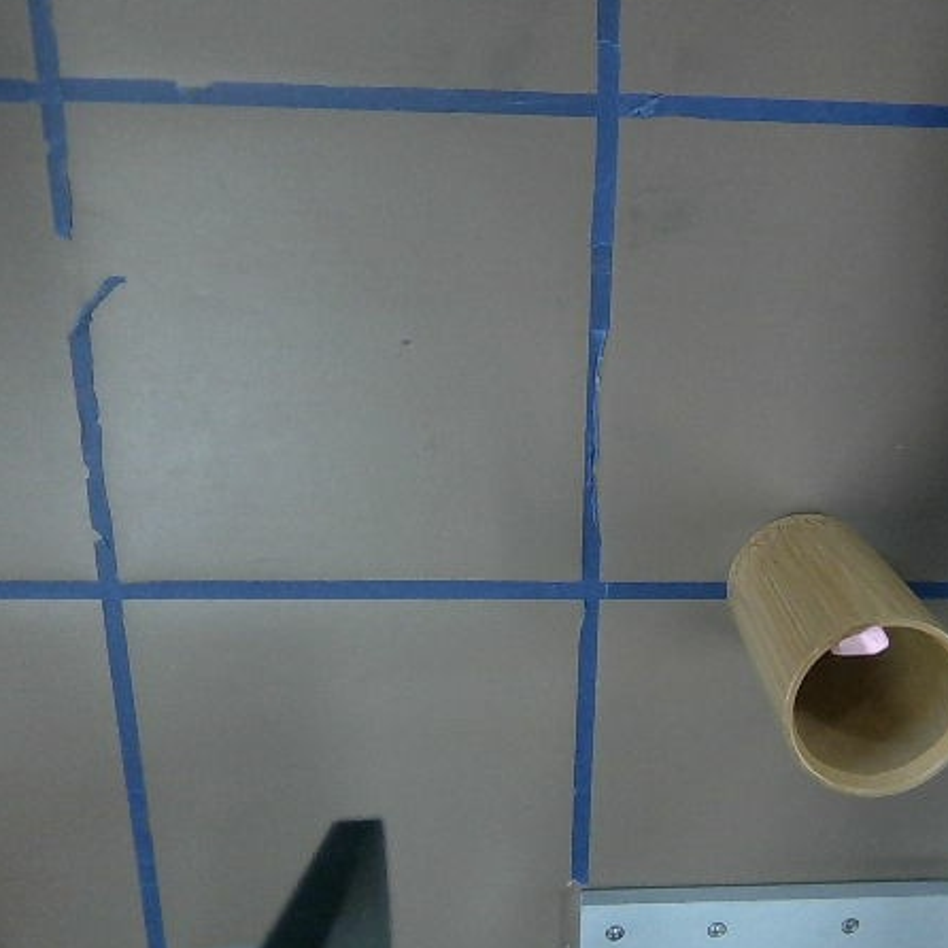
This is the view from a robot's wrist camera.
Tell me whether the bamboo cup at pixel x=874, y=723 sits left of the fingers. nope
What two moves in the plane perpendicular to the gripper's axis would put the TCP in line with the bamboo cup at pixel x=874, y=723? right 10.9 centimetres, down 8.6 centimetres
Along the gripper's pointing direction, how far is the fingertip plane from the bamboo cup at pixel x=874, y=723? 28.4 centimetres
